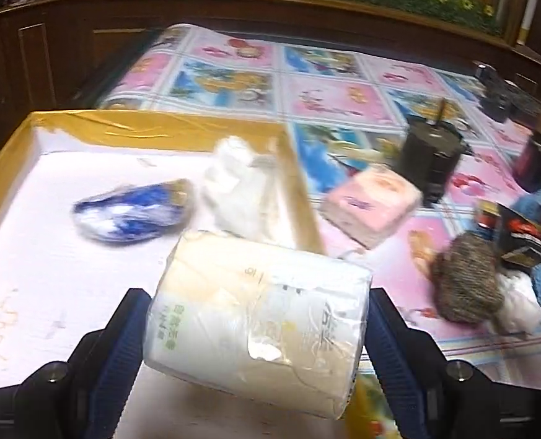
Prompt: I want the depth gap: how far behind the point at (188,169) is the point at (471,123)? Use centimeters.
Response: 18.1

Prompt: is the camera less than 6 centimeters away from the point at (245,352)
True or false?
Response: false

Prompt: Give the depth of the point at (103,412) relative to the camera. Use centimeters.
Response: 7.3

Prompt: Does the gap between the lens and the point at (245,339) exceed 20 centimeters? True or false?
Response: false

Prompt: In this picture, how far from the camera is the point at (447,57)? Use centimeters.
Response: 128.0

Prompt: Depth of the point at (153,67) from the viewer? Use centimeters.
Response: 46.6

